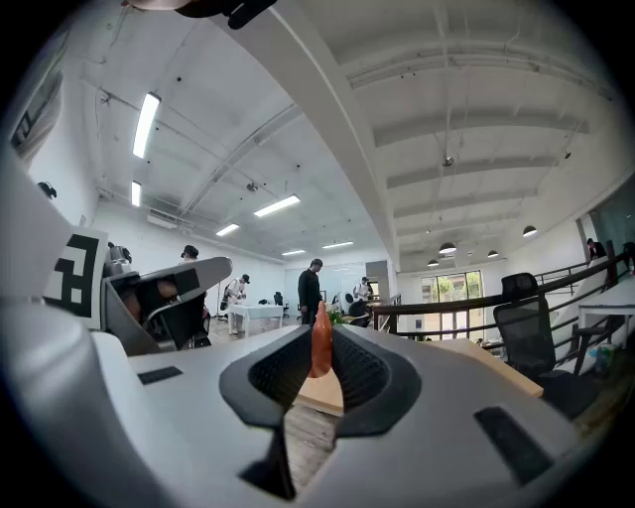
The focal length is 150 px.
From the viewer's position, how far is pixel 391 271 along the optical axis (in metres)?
5.735

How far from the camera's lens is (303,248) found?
7.436 m

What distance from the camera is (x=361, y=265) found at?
6209mm

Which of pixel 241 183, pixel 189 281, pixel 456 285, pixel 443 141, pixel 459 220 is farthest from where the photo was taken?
pixel 456 285

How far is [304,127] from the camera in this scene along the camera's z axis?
211.0 cm

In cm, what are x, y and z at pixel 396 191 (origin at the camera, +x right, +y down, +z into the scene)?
(210.2, -167.5, 376.2)

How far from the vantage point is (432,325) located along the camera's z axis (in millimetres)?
6169

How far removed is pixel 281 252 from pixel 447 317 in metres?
9.271

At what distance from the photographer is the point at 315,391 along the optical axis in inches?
19.18

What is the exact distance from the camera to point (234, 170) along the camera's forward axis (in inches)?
113.46

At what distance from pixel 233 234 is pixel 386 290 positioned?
6564 mm

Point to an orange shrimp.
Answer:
(320, 341)

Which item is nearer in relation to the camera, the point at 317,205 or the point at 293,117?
the point at 293,117

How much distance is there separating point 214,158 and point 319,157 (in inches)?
84.96

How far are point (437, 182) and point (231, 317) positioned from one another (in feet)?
21.319

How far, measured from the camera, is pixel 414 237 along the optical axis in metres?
5.970

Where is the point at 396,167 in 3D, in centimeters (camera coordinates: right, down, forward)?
(173.2, -194.9, 296.6)

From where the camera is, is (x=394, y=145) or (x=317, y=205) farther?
(x=317, y=205)
